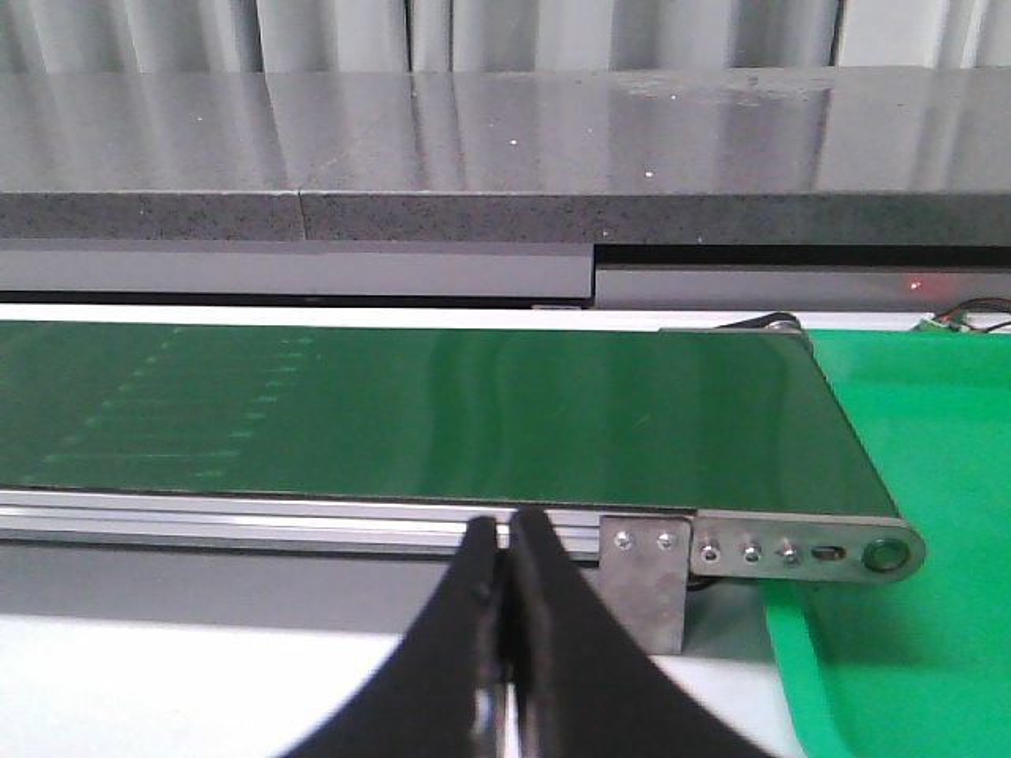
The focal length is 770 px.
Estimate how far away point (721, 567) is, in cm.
27.9
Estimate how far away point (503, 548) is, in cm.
10.3
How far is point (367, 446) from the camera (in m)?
0.324
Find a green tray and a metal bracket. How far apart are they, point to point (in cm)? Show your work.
Green tray: pixel (896, 670), depth ≈ 29.1 cm
Metal bracket: pixel (643, 551), depth ≈ 28.2 cm
Gap in the image plane ≈ 10.6 cm
Depth gap = 29.1 - 28.2 = 0.9 cm
Distance = √(gap in the image plane² + depth gap²) = √(10.6² + 0.9²) = 10.6 cm
